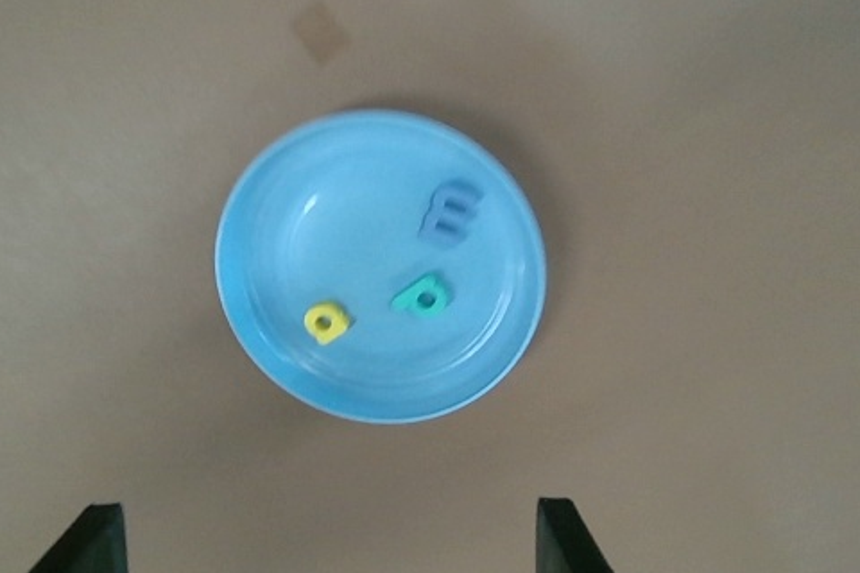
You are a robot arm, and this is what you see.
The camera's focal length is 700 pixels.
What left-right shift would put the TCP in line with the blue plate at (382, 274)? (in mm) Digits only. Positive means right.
+12
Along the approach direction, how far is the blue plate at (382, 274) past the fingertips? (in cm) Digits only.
27.5
